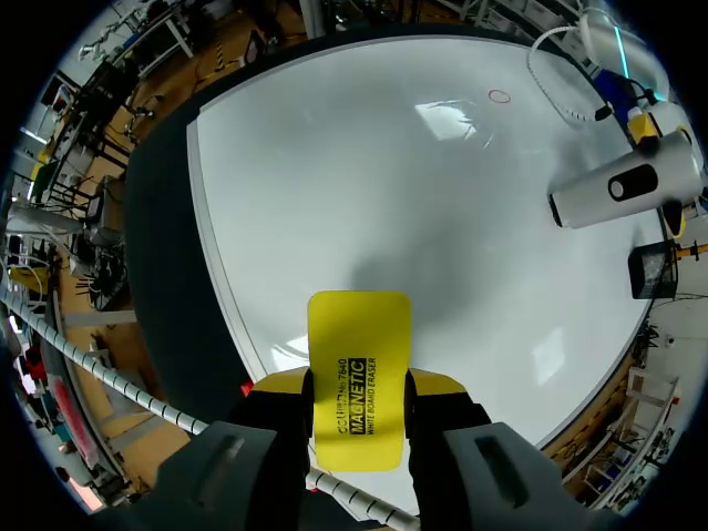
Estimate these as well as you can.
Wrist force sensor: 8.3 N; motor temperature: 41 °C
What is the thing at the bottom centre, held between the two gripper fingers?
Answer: A yellow magnetic whiteboard eraser
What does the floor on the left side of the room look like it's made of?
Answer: The floor looks like it is made of brown wood or a wood-look material.
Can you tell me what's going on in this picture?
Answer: A gripper holds a yellow whiteboard eraser over a shiny white surface with a small red oval on it, with a white robot arm at the upper right and a cluttered workspace around it.
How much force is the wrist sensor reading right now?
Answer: The wrist force sensor is reading 8.3 N.
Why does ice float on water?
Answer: Ice floats because water expands as it freezes, making ice less dense than liquid water.
Would you say point (390, 376) is behind point (533, 157), depth-wise, from the camera's view?
Answer: No
